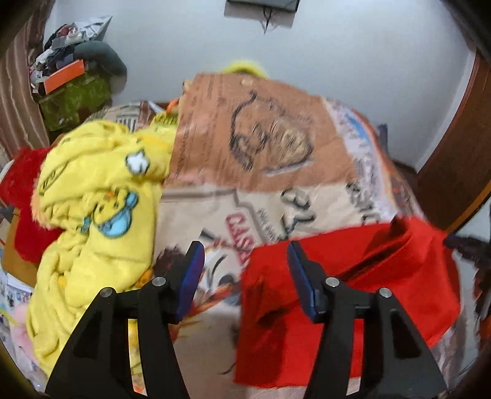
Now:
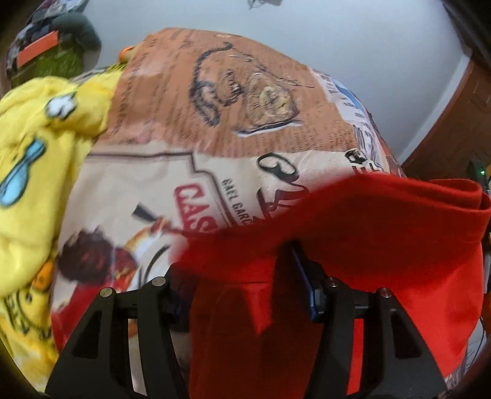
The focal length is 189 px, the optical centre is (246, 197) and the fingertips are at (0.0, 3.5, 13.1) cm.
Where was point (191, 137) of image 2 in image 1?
[233, 179]
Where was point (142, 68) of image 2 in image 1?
[192, 128]
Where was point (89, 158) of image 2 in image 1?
[163, 198]
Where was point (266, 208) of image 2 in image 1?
[286, 230]
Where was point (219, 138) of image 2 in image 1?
[253, 179]
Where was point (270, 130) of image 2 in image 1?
[290, 170]
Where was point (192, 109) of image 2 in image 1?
[232, 158]
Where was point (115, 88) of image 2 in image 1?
[173, 144]
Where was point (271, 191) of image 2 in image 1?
[290, 218]
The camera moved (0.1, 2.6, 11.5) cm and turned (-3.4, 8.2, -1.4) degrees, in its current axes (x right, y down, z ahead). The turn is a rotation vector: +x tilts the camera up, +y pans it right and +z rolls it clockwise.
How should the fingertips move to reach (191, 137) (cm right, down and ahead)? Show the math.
Same point in image 1: (233, 179)
Lens distortion: too large to triangulate
Depth ≈ 24.6 cm
Right of the camera ≈ -7.6 cm
Down from the camera ≈ -8.4 cm
Offset = (right, down, depth) − fingertips = (-7.6, -8.4, 24.6) − (0.0, 3.5, 13.1) = (-7.6, -11.9, 11.5) cm
Is that point where the fingertips would close? no
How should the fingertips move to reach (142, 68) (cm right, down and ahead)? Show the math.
Same point in image 1: (192, 128)
Lens distortion: too large to triangulate
Depth ≈ 18.5 cm
Right of the camera ≈ -14.3 cm
Down from the camera ≈ -17.8 cm
Offset = (right, down, depth) − fingertips = (-14.3, -17.8, 18.5) − (0.0, 3.5, 13.1) = (-14.3, -21.3, 5.4) cm
Is that point where the fingertips would close? no
